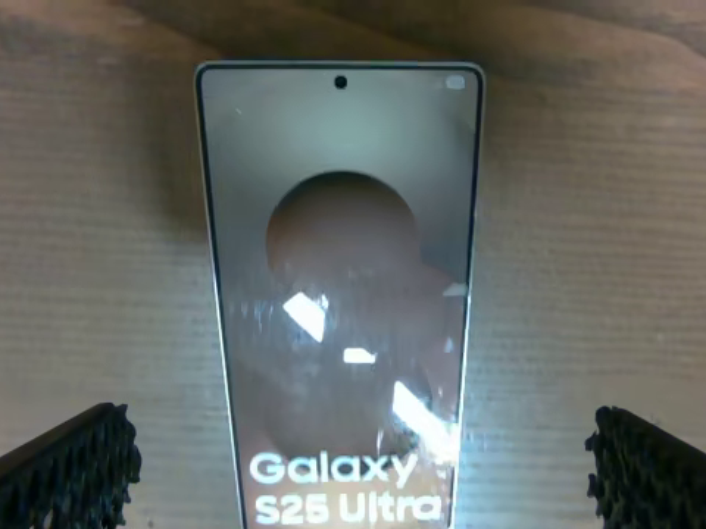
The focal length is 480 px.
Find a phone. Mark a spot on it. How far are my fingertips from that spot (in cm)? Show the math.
Where the fingertips would meet: at (370, 434), depth: about 9.5 cm
Phone: at (339, 140), depth: about 12.9 cm
Ahead = object depth - fingertip depth = 12.9 - 9.5 = 3.4 cm
Right of the fingertips: about -0.9 cm
Down from the fingertips: about -6.8 cm
Straight-line distance = sqrt(ahead^2 + right^2 + down^2) = sqrt(3.4^2 + (-0.9)^2 + (-6.8)^2) = 7.7 cm
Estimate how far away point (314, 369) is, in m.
0.151
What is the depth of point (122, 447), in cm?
9.3
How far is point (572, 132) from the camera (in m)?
0.143
